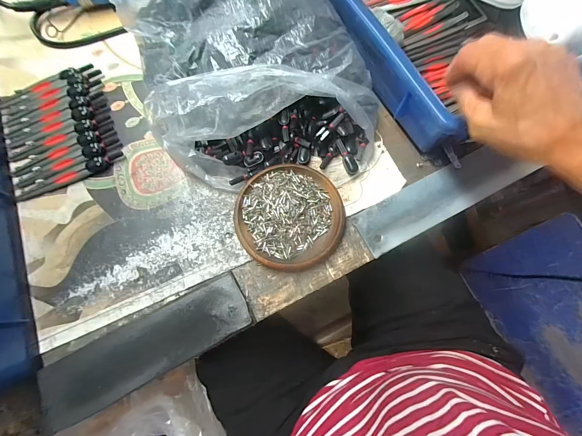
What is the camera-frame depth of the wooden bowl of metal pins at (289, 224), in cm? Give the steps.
Edges: (233, 218), (346, 218)
True size across the view ≈ 12.2 cm
Apparent size = 346 − 233 = 113 px
Focal length ≈ 290 px
Distance = focal length × true size ÷ apparent size = 290 × 12.2 ÷ 113 = 31.3 cm
